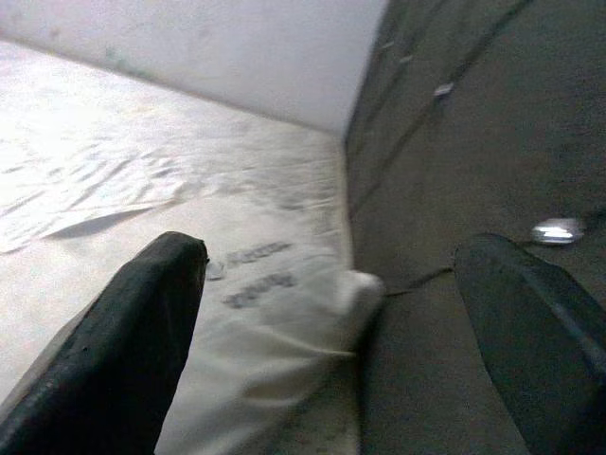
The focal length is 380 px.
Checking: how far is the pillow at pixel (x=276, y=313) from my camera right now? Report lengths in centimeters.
It's 35.8cm away.
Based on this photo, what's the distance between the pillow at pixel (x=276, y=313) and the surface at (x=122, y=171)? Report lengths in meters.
About 0.555m, straight-line.
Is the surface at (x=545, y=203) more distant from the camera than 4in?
Yep.
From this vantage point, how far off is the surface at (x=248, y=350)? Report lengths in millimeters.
The surface at (x=248, y=350) sits about 320mm away.
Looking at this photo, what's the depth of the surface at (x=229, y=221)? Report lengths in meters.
Close to 0.434m.
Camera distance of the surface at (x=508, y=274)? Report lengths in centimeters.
Around 8.0cm.
